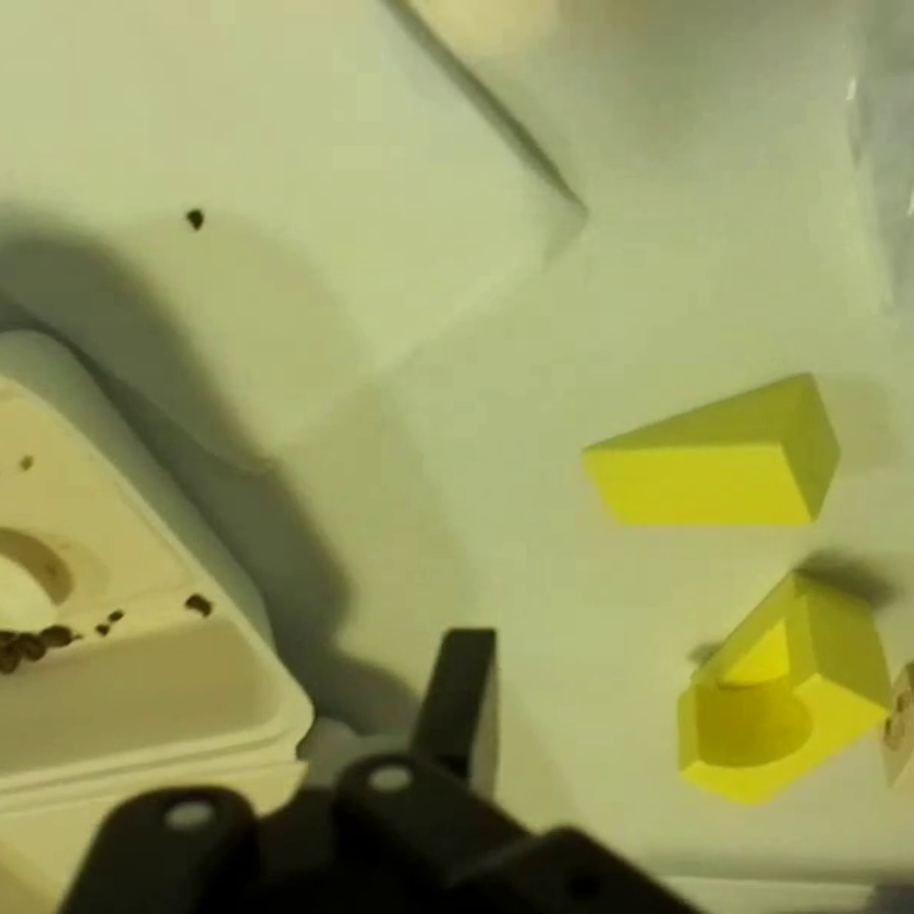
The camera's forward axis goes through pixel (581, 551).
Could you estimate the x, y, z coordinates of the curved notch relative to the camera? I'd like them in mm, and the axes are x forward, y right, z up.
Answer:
[310, 72, -31]
